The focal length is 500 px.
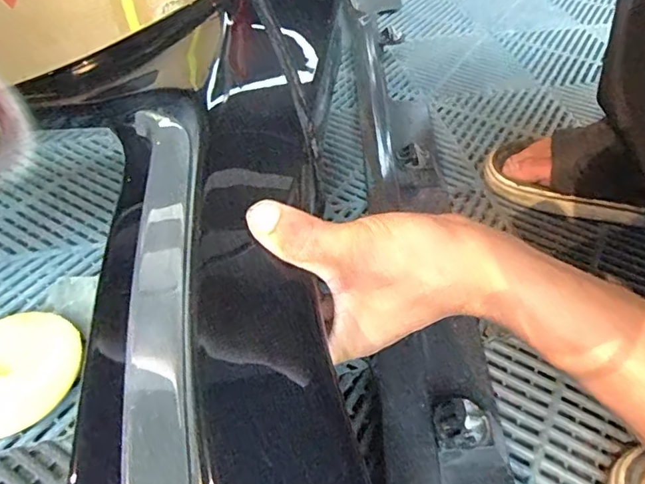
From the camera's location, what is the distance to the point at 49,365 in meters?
0.399

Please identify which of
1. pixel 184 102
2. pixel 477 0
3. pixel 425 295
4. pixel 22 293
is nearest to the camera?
pixel 425 295

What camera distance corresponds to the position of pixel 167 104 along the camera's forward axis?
1.122 feet

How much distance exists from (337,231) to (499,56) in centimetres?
71.8

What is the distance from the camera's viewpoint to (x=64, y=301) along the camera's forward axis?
46.9cm

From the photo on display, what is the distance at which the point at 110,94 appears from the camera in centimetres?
37.2

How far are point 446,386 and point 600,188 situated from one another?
0.283 m

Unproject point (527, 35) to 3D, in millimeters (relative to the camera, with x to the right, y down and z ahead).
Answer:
(368, -369, 858)

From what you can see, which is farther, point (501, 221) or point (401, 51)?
point (401, 51)

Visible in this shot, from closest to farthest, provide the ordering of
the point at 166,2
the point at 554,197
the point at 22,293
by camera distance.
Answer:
the point at 22,293 → the point at 554,197 → the point at 166,2

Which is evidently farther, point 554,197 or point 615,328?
point 554,197

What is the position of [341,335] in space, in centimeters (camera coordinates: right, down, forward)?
(1.1, 5.0, 26.8)

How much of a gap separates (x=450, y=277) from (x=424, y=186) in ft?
1.116

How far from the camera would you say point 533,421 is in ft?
1.266

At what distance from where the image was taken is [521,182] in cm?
53.9

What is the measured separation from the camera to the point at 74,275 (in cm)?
49.4

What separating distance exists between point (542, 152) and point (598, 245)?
0.117 m

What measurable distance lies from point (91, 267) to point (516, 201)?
449 millimetres

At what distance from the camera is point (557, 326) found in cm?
22.8

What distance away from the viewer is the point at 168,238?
0.886ft

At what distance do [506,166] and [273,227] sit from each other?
0.399 metres

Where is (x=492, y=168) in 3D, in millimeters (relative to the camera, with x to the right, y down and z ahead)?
(197, -85, 563)

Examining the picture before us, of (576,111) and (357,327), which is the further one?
(576,111)
